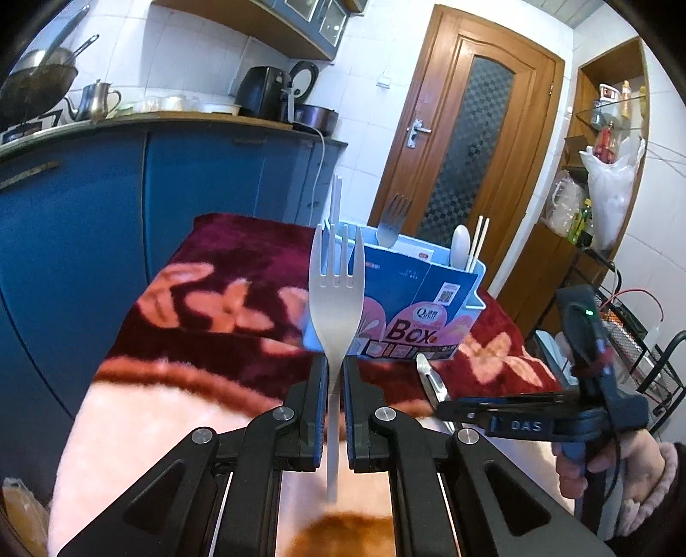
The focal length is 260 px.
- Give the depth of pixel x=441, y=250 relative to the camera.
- About 28.3 cm
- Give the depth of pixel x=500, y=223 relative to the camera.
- About 130.2 cm
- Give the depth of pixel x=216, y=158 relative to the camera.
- About 60.0 cm
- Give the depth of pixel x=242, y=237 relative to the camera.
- About 41.4 cm
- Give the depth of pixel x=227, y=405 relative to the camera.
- About 17.5 cm
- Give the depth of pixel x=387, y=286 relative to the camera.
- About 21.7 cm
